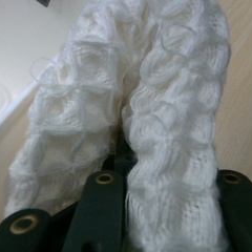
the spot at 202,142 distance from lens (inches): 2.7
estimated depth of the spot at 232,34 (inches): 10.7
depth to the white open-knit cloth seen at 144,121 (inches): 2.9
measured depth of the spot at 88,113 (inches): 3.3
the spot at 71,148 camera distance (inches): 3.4
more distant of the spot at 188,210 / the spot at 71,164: spot at 71,164
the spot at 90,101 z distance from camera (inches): 3.3
